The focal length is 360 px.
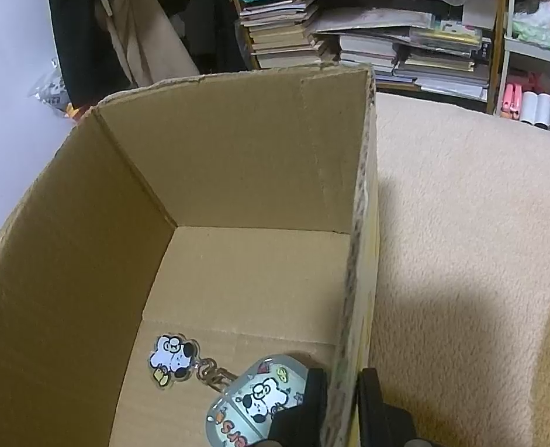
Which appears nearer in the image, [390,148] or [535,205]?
[535,205]

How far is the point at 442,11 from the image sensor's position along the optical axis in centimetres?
75.3

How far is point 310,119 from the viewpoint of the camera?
0.488 feet

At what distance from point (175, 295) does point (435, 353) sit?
0.510 ft

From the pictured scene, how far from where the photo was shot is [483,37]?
2.376 feet

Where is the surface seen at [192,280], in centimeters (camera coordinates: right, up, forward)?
(-5.2, -3.4, 22.0)

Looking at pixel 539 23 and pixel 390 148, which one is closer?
pixel 390 148

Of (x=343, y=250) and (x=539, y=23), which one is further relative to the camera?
(x=539, y=23)

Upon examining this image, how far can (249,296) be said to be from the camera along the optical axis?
0.202 metres

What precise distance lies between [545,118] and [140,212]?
0.954m

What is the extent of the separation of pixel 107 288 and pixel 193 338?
0.058 meters

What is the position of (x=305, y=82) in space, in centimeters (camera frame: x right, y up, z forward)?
(1.0, 5.6, 13.5)

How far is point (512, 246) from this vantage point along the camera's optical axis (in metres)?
0.181

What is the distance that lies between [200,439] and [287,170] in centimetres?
14.2

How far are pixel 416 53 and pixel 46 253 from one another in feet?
3.175

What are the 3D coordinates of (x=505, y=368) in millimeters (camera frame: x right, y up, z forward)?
(111, -69, 139)

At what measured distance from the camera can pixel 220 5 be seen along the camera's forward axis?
98.1 centimetres

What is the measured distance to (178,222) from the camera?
243 mm

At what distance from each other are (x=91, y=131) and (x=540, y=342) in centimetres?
26.0

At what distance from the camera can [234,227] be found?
0.769ft

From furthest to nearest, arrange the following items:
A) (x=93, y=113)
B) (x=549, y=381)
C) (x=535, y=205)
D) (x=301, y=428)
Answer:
(x=535, y=205) → (x=93, y=113) → (x=549, y=381) → (x=301, y=428)

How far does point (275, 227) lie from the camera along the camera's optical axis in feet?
0.730

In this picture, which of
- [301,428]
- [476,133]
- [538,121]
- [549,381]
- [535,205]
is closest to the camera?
[301,428]
